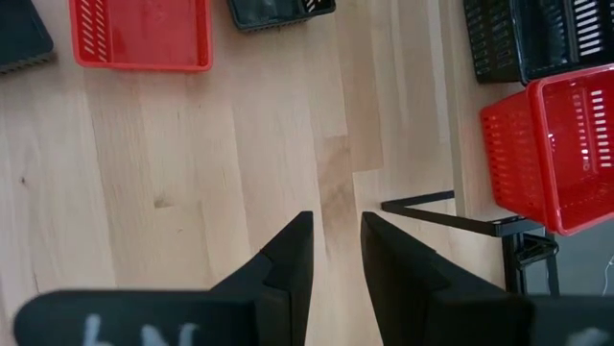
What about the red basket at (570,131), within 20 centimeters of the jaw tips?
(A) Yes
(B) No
B
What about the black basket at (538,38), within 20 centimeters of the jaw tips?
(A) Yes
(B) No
B
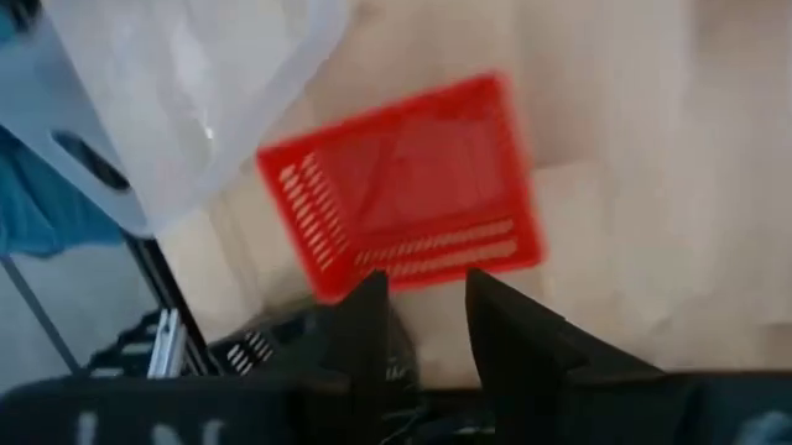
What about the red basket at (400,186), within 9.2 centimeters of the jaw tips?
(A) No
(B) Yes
A
